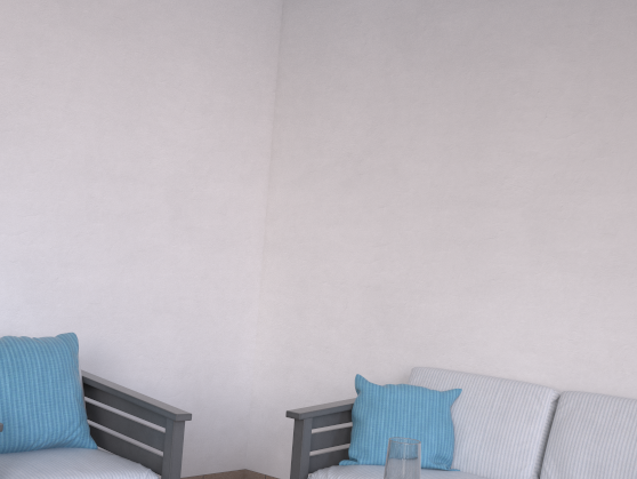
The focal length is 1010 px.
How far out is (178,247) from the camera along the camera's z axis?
4.70 m

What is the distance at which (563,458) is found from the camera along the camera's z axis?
3706 millimetres

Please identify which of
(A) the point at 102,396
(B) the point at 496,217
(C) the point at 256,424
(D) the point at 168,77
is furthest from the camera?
(C) the point at 256,424

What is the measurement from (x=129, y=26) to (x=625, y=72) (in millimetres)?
2091

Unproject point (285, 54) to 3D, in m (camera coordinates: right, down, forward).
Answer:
(-0.17, -0.94, 5.12)

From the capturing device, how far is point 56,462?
3.43 metres

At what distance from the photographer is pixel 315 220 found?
492 cm

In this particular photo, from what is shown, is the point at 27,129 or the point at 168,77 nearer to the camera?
the point at 27,129

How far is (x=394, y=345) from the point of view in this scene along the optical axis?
4572mm

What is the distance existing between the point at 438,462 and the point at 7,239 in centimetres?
190

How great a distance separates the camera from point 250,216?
505 centimetres

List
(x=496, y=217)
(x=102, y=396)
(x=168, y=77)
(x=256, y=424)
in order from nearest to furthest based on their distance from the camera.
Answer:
(x=102, y=396) < (x=496, y=217) < (x=168, y=77) < (x=256, y=424)

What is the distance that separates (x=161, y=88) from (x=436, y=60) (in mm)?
1250

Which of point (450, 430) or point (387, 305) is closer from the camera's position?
point (450, 430)

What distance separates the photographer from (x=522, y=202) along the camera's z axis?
4208 millimetres

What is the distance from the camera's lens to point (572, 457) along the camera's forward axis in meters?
3.68

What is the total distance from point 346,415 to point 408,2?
1901 mm

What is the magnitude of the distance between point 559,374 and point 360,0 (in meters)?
1.99

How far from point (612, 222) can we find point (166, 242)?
196 centimetres

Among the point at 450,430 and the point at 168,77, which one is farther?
the point at 168,77

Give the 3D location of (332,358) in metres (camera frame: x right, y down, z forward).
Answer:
(0.07, 0.56, 4.80)

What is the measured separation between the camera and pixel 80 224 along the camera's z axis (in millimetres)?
4272

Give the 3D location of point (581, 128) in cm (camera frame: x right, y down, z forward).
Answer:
(104, -44, 406)
